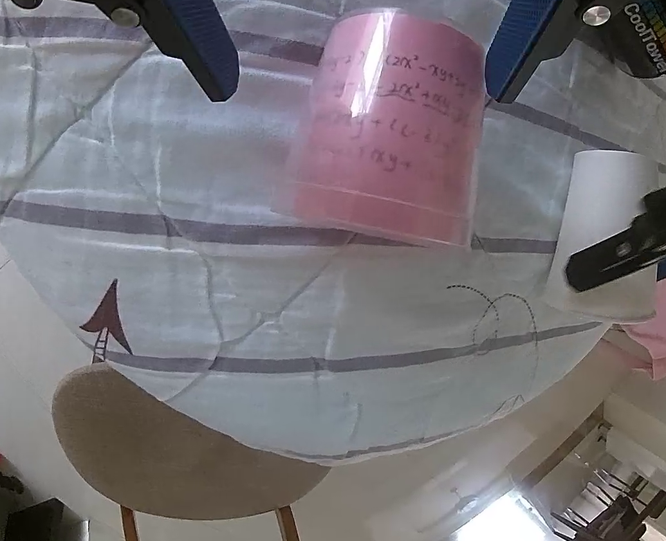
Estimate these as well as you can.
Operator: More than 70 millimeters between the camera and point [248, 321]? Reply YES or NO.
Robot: YES
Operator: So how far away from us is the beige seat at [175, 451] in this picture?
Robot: around 529 millimeters
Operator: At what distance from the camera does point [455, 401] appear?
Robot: around 222 millimeters
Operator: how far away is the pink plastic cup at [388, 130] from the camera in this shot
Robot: around 98 millimeters
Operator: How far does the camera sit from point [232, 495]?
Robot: around 603 millimeters
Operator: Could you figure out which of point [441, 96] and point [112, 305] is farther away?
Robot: point [112, 305]
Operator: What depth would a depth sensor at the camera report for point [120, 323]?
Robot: around 142 millimeters
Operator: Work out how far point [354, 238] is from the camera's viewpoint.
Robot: around 161 millimeters
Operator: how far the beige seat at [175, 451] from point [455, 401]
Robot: around 481 millimeters
